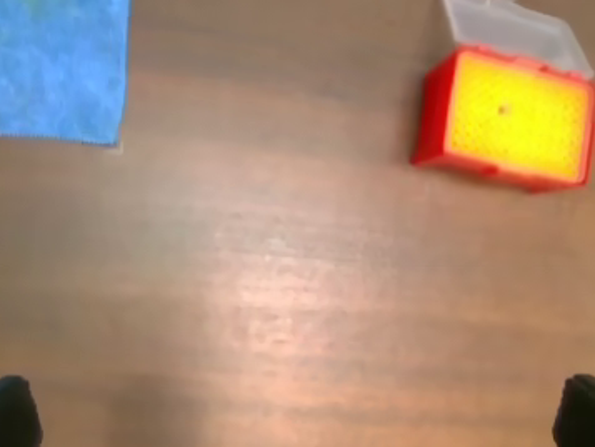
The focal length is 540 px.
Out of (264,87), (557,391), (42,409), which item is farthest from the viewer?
(557,391)

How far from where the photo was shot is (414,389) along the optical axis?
439 mm

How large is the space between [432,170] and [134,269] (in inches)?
9.97

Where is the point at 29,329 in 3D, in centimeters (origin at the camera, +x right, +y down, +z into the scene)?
(-18.9, 7.4, 37.6)

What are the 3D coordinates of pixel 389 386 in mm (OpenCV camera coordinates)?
(73, 129, 435)

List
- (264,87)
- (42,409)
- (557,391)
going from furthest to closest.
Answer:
(557,391) > (264,87) > (42,409)

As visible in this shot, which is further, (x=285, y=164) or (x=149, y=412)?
(x=285, y=164)

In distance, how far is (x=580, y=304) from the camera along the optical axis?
481mm

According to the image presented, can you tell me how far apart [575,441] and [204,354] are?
34.0 cm

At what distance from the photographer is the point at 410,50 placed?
18.14 inches

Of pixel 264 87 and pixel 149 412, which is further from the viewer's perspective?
pixel 264 87

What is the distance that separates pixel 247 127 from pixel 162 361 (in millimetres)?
188

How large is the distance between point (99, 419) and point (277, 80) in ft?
0.941

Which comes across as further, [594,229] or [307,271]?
[594,229]

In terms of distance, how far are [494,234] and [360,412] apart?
0.611ft

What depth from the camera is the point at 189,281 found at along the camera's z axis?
404 millimetres

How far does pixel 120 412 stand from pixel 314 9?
1.139 ft

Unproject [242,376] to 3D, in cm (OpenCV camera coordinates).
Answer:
(-4.2, 11.5, 40.8)

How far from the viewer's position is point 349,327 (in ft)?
1.411

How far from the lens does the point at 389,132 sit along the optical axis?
450 mm

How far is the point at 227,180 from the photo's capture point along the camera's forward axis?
415 mm

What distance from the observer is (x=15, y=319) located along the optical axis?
0.374 metres

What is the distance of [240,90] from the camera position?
1.388 ft
